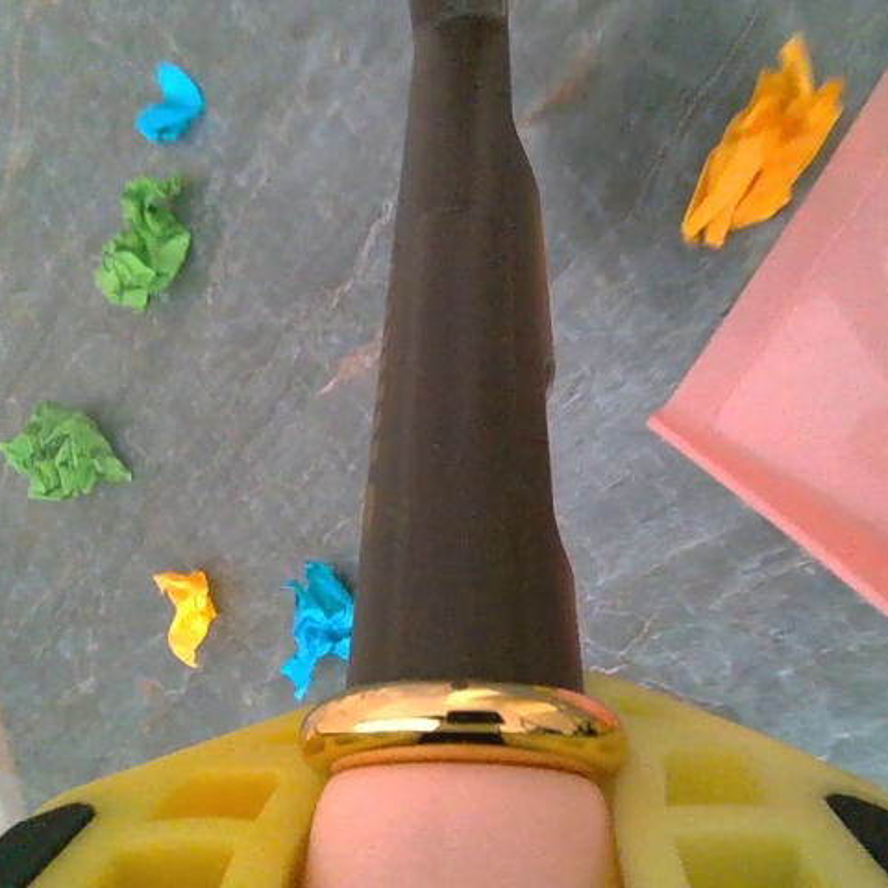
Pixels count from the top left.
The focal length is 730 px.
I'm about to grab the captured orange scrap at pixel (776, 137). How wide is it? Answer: 2.6 centimetres
